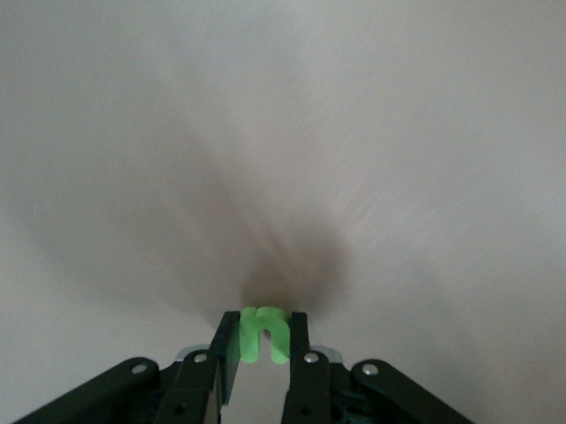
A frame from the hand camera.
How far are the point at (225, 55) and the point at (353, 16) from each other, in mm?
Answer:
~54mm
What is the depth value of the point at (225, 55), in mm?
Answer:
~141mm
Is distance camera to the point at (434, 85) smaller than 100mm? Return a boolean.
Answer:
false
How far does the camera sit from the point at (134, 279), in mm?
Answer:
~163mm
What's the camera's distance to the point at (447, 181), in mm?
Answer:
~149mm
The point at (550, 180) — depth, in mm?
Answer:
~148mm
